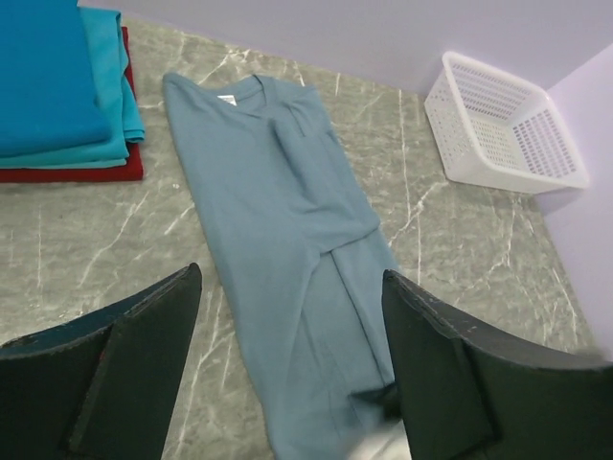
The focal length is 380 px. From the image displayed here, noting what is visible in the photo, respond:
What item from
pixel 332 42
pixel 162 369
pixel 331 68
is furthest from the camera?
pixel 331 68

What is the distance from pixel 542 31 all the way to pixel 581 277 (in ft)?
1.645

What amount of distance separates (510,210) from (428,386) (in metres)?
0.795

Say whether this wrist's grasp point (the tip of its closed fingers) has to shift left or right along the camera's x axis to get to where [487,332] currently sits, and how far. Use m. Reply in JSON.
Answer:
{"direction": "right", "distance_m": 0.048}

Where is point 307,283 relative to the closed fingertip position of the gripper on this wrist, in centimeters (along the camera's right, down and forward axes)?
(1.0, 4.8, 33.9)

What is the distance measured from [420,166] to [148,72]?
0.479 metres

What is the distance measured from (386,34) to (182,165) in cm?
42.7

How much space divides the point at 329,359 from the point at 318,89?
452mm

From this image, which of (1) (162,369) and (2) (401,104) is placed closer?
(1) (162,369)

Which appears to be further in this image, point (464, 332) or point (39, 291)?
point (39, 291)

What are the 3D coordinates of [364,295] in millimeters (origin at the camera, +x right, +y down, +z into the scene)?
(82, 88, 522)

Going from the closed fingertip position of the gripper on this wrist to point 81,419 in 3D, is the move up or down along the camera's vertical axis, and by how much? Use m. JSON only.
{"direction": "down", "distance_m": 0.018}

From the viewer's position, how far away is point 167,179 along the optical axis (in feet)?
1.517

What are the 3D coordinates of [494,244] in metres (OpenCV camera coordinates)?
(0.358, 0.023, 0.704)

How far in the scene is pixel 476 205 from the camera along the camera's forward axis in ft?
2.387

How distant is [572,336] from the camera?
2.301 ft

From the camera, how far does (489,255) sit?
68.7 centimetres

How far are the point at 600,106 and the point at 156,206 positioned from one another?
87.6 centimetres

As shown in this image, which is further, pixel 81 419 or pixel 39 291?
pixel 39 291

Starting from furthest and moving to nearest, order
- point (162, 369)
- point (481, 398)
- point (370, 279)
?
point (370, 279) > point (162, 369) > point (481, 398)

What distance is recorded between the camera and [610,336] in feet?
2.414

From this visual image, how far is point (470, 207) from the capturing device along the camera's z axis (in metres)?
0.717

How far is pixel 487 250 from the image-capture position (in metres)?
0.687

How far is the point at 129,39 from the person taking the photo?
1.709ft

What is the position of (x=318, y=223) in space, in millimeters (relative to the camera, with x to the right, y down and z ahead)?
(19, -12, 535)

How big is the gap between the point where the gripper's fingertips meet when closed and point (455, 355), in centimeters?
8.3

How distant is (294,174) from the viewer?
0.556 metres
